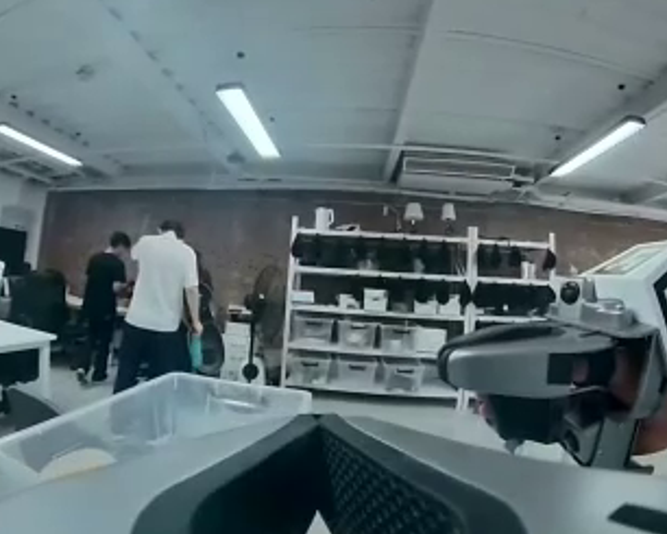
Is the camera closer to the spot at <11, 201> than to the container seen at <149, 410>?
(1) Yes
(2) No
2
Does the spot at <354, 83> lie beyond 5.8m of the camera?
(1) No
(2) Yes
1
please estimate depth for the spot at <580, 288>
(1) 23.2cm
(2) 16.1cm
1
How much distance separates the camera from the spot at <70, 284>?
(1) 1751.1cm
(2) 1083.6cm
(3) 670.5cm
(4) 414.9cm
4
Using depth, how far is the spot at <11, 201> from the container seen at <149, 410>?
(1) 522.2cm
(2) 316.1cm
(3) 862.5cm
1
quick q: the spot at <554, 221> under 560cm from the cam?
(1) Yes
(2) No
1
